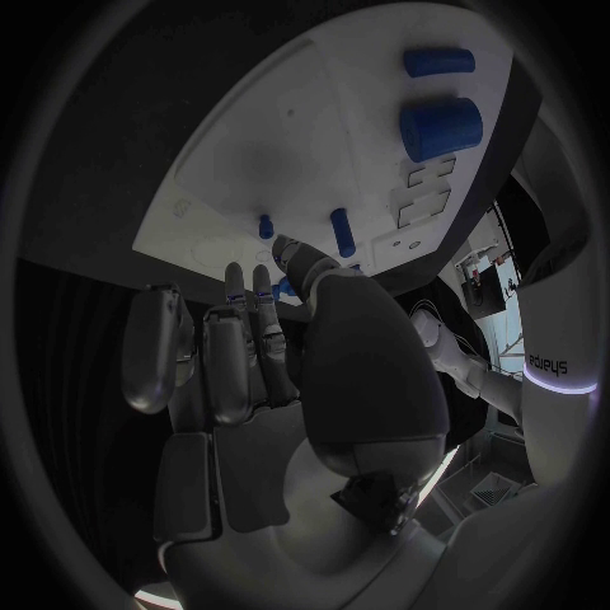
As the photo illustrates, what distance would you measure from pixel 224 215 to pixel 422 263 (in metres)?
0.486

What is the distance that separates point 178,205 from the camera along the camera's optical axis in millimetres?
116

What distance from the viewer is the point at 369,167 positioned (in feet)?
0.419

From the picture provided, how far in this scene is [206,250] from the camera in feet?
0.599

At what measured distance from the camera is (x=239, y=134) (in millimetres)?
76

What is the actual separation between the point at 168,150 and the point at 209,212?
6.1cm

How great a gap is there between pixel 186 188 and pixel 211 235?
0.072 metres

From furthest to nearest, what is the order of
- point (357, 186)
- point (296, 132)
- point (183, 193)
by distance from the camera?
point (357, 186) > point (183, 193) > point (296, 132)

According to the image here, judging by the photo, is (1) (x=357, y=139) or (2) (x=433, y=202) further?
(2) (x=433, y=202)

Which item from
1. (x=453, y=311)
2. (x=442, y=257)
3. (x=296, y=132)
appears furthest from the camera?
(x=453, y=311)

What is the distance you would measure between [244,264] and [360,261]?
19.6 cm

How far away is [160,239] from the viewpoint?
0.140 meters

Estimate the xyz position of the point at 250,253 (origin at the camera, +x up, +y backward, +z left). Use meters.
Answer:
(0.052, -0.212, 0.064)

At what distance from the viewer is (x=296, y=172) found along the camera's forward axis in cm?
11.1

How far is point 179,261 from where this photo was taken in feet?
0.596

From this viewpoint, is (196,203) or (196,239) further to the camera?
(196,239)

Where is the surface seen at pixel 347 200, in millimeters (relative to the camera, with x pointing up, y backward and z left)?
(78, -145, -44)

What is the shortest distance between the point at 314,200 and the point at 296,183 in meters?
0.024

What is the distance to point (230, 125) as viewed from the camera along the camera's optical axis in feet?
0.228

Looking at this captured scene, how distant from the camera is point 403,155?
0.116 metres

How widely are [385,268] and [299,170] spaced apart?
0.320 metres

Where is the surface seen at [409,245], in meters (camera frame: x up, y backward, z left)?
(0.084, -0.265, -0.197)

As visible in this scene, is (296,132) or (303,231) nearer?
(296,132)
